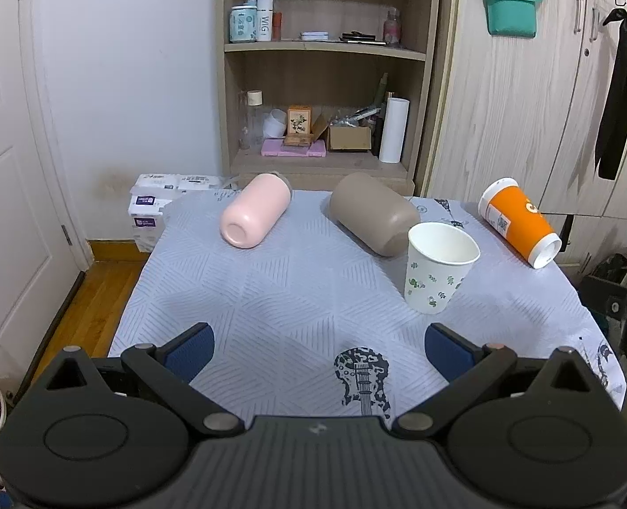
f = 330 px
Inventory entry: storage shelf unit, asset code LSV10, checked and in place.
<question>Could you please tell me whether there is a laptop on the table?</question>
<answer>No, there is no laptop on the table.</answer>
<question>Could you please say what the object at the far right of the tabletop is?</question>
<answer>It is an orange and white paper cup lying on its side.</answer>
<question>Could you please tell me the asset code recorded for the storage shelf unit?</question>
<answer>The recorded asset code is LSV10.</answer>
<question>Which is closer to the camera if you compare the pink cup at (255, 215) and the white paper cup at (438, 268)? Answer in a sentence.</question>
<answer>Between the pink cup at (255, 215) and the white paper cup at (438, 268), the lens is nearest to the white paper cup.</answer>
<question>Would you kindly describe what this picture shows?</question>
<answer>A dark two-fingered gripper faces a cloth-covered table holding several cups and cylindrical containers, with a shelf unit and pale cabinets behind it.</answer>
